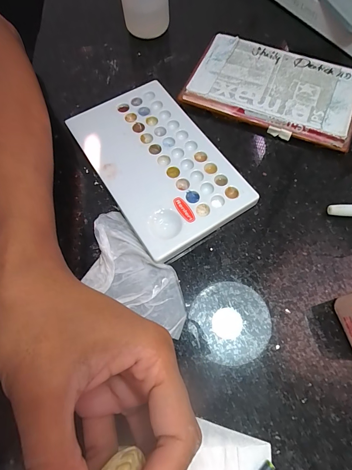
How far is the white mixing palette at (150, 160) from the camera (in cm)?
23.1
